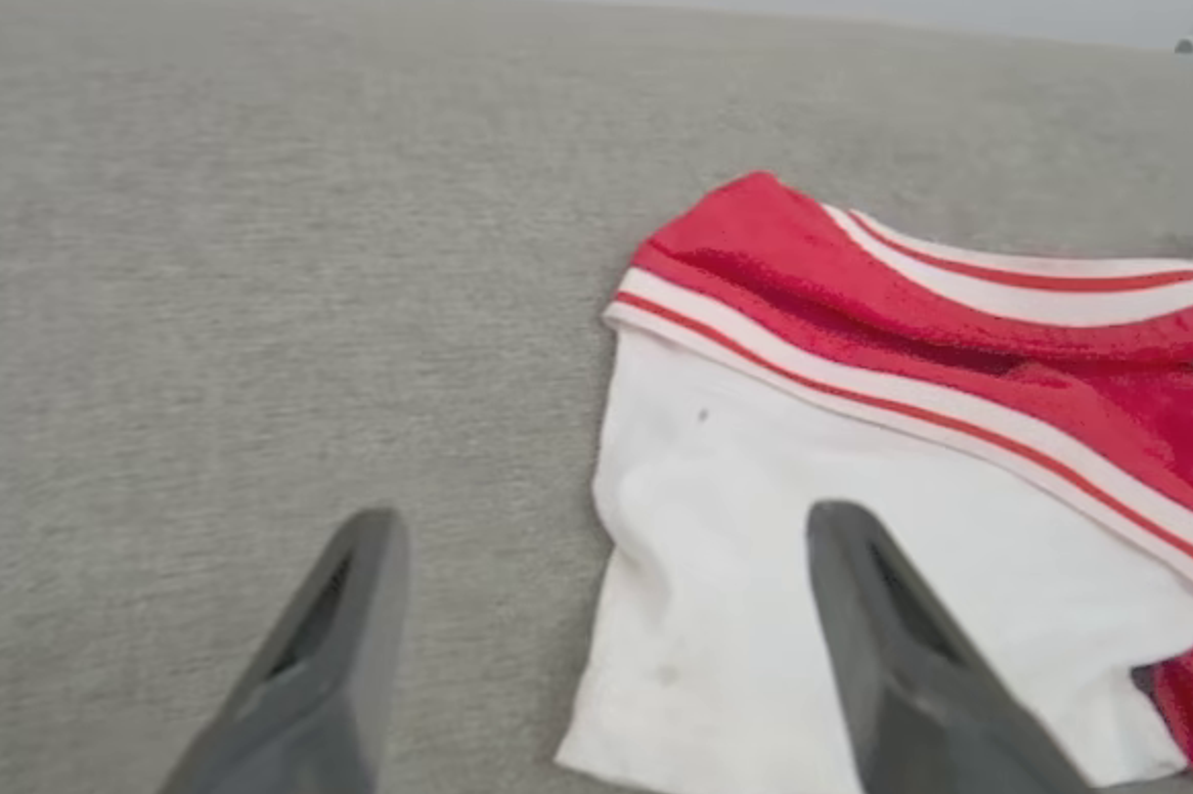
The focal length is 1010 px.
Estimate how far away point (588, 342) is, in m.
0.249
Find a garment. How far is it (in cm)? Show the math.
Pixel: (1048, 475)
Edges: (1144, 261), (1159, 777)
Size in pixels = √((1159 − 1144)² + (777 − 261)²) = 516 px
Actual size ≈ 12.8 cm
Distance = focal length × actual size ÷ size in pixels = 1010 × 12.8 ÷ 516 = 25.1 cm
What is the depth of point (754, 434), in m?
0.230
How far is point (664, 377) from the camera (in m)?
0.237
